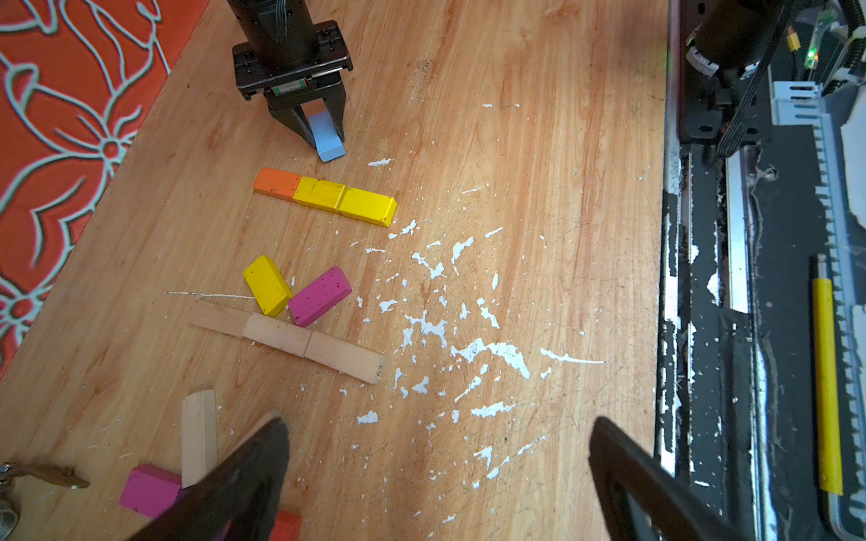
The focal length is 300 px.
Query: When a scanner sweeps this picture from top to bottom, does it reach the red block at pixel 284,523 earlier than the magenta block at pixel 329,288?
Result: no
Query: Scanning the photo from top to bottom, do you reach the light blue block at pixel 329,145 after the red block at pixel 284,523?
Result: no
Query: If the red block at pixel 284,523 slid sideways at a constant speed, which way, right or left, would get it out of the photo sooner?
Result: left
